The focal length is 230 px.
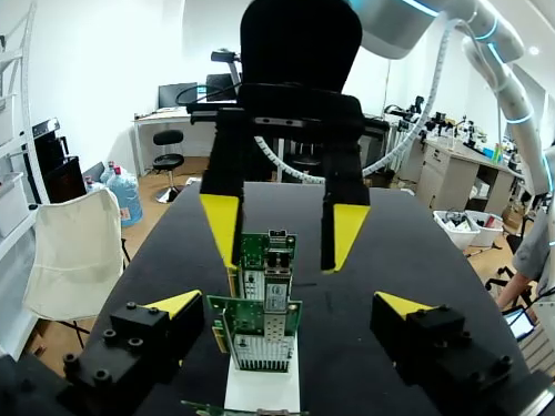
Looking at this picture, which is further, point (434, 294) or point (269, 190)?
point (269, 190)

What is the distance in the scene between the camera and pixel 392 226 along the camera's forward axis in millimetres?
491

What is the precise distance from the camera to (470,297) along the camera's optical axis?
295mm

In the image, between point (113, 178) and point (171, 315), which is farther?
point (113, 178)

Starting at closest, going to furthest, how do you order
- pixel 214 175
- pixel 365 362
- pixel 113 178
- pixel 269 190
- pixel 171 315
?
pixel 171 315 → pixel 214 175 → pixel 365 362 → pixel 269 190 → pixel 113 178

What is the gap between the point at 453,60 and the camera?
6.391 feet

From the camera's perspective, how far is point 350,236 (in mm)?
127

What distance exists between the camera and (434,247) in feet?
1.392

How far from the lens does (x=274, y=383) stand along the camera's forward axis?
0.208 meters

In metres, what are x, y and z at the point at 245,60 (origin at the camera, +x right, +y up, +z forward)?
(-0.020, 0.090, 0.121)

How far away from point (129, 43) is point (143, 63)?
400 millimetres

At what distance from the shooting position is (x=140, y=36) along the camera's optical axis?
187.2 cm

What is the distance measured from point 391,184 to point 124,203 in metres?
2.676

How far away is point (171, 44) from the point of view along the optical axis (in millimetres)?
2361

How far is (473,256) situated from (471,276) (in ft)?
5.613

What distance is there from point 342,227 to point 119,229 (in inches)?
39.74

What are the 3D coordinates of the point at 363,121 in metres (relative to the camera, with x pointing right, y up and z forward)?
(0.058, 0.059, 0.143)

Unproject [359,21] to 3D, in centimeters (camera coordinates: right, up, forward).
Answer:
(4.2, 9.9, 8.9)

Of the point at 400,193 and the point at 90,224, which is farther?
the point at 90,224

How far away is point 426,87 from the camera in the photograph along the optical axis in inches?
87.38

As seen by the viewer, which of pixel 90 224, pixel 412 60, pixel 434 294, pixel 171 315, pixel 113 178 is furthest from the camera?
pixel 412 60

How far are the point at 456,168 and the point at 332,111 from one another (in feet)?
6.402
